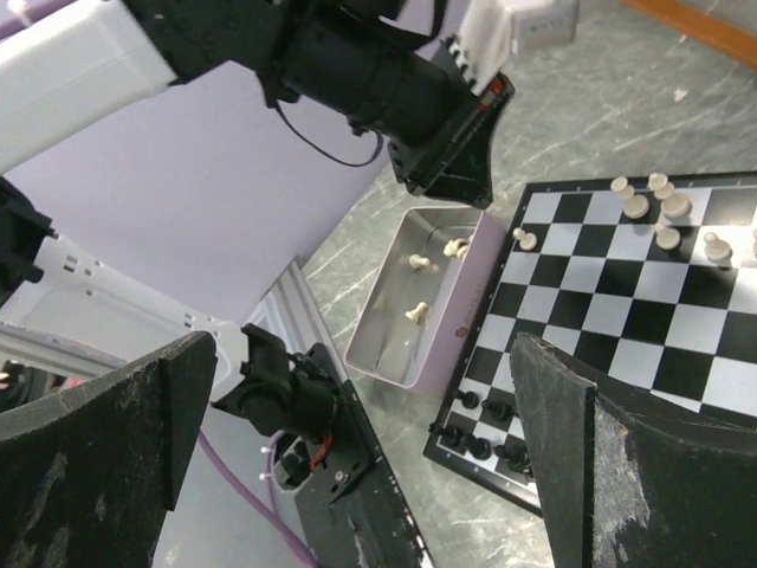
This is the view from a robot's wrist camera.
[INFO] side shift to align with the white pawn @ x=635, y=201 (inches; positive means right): +8.2
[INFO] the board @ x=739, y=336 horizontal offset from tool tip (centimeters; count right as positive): +23.4
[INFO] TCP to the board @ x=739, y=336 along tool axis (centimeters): 10.2
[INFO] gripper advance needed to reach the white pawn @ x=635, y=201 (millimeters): 232
